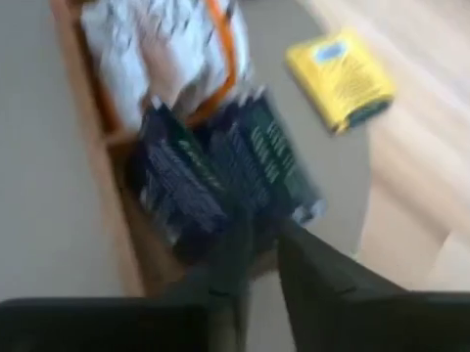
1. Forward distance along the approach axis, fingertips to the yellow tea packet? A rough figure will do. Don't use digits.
One hundred fifty-eight millimetres.
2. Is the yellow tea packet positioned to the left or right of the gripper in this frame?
Right.
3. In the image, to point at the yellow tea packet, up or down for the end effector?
Up.
